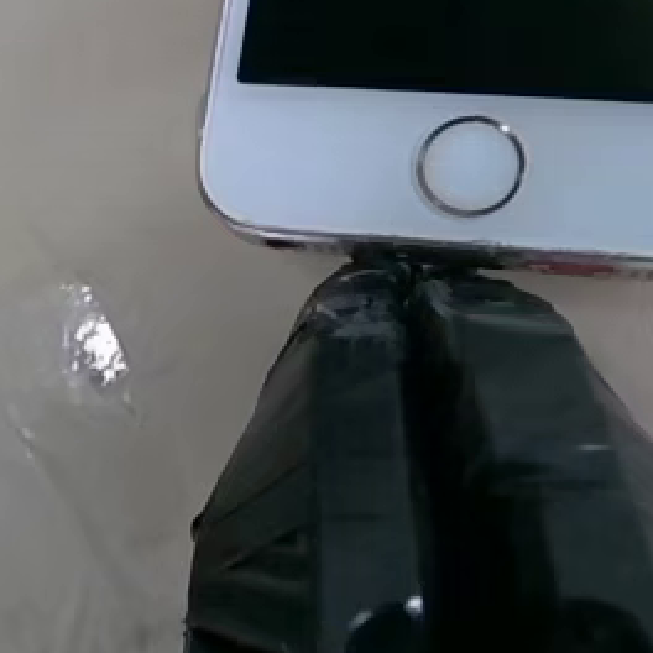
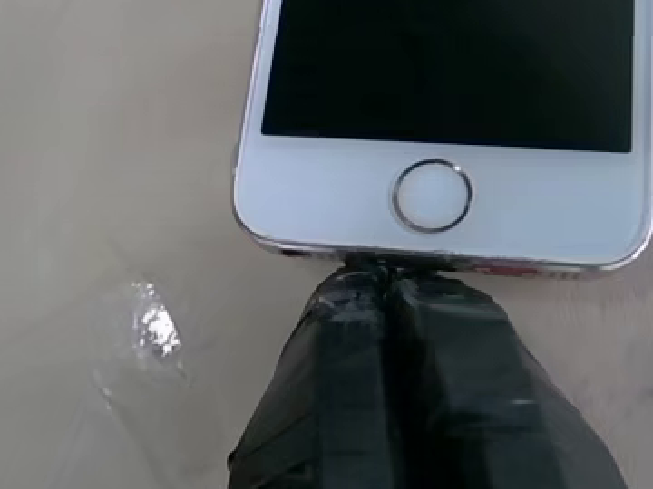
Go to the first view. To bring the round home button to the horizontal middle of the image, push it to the left.
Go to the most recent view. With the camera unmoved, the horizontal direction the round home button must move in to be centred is left.
